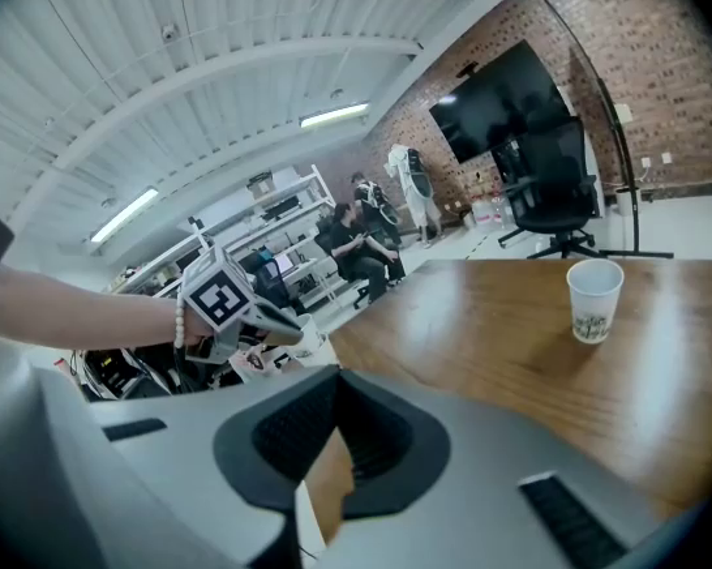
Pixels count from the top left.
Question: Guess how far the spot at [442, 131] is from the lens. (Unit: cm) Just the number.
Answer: 168.6

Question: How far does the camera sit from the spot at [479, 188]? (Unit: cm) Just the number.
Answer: 214.7

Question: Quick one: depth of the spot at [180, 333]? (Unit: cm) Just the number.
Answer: 19.7

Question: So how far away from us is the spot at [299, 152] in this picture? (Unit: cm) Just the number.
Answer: 285.4

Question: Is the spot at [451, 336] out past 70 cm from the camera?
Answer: no

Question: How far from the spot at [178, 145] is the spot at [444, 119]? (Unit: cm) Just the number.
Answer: 312.6

